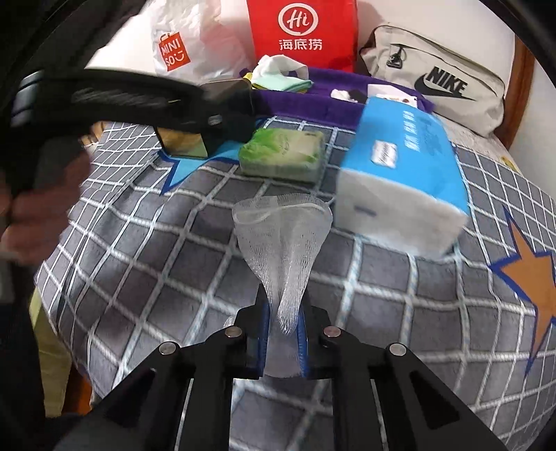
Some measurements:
1. Give the depth of the checked grey blanket near (145, 243) relative to the camera.
A) 31.4 cm B) 4.2 cm C) 8.2 cm D) 16.0 cm
D
2. Report the depth value at the spot at pixel (351, 145).
A) 6.5 cm B) 12.8 cm
B
3. Estimate the distance that separates the checked grey blanket near (145, 243) and the spot at pixel (177, 248).
A) 3.8 cm B) 1.0 cm C) 0.5 cm D) 1.9 cm
A
4. I'm checking: the spot at pixel (213, 67) further than 60 cm from the camera?
A) No B) Yes
A
5. Which of the spot at pixel (177, 254) and the spot at pixel (438, 101) is at the greater distance from the camera?
A) the spot at pixel (177, 254) B) the spot at pixel (438, 101)
B
6. what is distance of the spot at pixel (177, 248) to the camera
A) 15.3 cm B) 7.1 cm C) 10.4 cm
A
7. Which has more distance from the camera: the spot at pixel (227, 255) or the spot at pixel (195, 93)?
A) the spot at pixel (227, 255) B) the spot at pixel (195, 93)
A
8. Distance from the spot at pixel (351, 145) to the spot at pixel (177, 254)?
A) 14.9 cm B) 6.9 cm C) 3.2 cm
A
